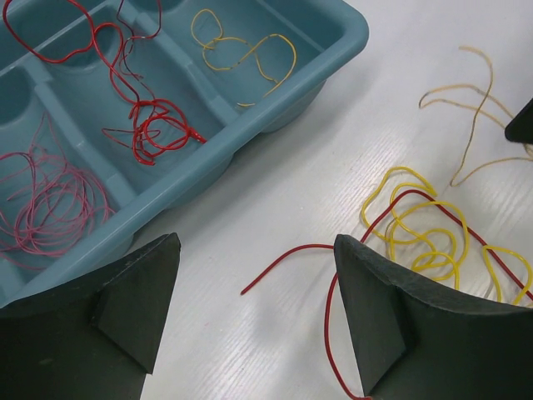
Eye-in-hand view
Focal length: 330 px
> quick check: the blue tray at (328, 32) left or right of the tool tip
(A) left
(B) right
(B)
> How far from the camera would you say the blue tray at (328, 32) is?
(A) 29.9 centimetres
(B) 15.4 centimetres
(A)
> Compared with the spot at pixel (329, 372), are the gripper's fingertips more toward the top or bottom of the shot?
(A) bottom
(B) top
(B)
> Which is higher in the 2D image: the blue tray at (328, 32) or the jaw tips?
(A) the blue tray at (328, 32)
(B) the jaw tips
(A)
